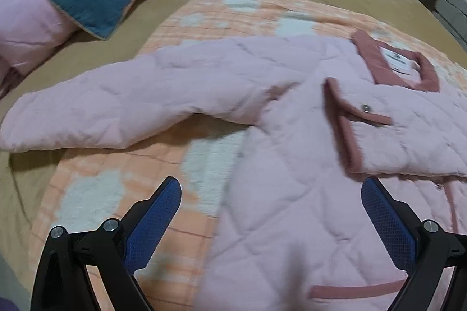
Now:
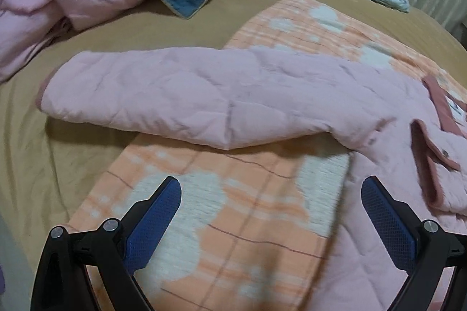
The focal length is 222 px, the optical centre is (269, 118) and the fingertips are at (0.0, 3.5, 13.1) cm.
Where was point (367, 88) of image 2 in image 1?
[265, 59]
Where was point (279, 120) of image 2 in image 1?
[154, 112]
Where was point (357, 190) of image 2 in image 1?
[240, 168]
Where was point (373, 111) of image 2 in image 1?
[264, 81]
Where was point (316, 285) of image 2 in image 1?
[206, 265]
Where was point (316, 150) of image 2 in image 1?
[207, 132]
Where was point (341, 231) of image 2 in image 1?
[222, 210]
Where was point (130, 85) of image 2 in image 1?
[52, 112]
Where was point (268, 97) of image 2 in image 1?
[149, 94]
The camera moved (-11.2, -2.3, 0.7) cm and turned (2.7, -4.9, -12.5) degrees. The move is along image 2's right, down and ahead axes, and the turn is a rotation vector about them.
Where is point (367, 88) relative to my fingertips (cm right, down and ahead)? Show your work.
Match in image 1: (265, 59)
Lens distortion: too large to triangulate
Depth by eye ≈ 31.9 cm
Right of the camera ≈ 15.2 cm
Down from the camera ≈ -4.8 cm
Offset = (right, down, depth) - fingertips = (15.2, -4.8, 31.9) - (0.0, 3.5, 13.1) = (15.2, -8.3, 18.8) cm
Would the fingertips close on that exact spot? no
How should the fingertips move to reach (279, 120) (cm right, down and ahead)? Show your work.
Match in image 1: (154, 112)
Lens distortion: too large to triangulate
Depth by eye ≈ 22.2 cm
Right of the camera = (x - centre x) × depth / focal length = (279 - 269) × 22.2 / 222 = 1.0 cm
Down from the camera = (y - centre y) × depth / focal length = (120 - 118) × 22.2 / 222 = 0.2 cm
Offset = (right, down, depth) - fingertips = (1.0, 0.2, 22.2) - (0.0, 3.5, 13.1) = (1.0, -3.3, 9.1) cm
Would the fingertips close on that exact spot? no
